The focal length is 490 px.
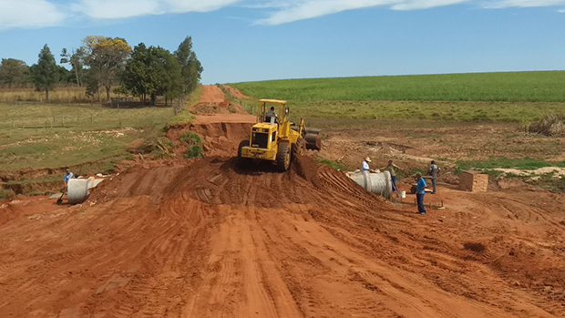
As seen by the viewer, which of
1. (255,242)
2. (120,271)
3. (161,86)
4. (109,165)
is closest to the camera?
(120,271)

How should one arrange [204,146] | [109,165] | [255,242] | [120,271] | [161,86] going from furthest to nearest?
[161,86]
[204,146]
[109,165]
[255,242]
[120,271]

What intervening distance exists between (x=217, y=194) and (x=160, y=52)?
1578 inches

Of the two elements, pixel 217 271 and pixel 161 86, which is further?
pixel 161 86

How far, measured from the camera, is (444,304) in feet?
25.9

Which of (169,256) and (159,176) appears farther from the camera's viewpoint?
(159,176)

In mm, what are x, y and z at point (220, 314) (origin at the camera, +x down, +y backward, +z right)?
(2363, -7461, -947)

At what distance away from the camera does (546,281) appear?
908 centimetres

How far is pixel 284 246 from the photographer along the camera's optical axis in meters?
10.8

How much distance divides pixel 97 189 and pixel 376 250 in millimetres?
9565

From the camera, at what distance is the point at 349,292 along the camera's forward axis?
8328 mm

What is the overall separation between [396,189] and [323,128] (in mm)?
20861

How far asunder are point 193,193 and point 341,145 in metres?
14.5

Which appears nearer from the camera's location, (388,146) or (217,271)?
(217,271)

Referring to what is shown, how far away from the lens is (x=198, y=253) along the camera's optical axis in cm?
1029

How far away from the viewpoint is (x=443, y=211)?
14844 millimetres

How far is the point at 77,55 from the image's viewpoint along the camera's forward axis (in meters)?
71.7

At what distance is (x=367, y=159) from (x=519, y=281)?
391 inches

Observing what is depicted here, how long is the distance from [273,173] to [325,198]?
2411 millimetres

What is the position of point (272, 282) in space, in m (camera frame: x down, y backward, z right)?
(2.19, -8.70, -0.17)

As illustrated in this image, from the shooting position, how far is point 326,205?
14.4m

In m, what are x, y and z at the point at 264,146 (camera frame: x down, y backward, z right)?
(-0.41, -15.82, -0.57)

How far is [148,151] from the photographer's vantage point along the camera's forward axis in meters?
23.6
